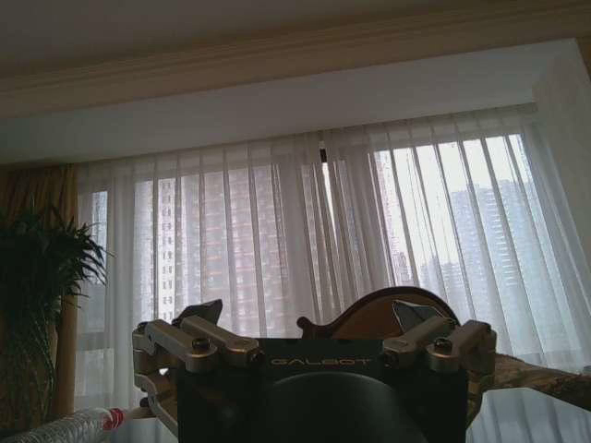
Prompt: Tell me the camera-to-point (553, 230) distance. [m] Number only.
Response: 2.52

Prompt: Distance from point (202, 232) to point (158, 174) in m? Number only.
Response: 0.62

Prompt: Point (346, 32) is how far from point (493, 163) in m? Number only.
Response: 1.52

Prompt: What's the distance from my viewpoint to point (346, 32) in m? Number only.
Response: 1.95

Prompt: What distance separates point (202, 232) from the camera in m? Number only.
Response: 2.71

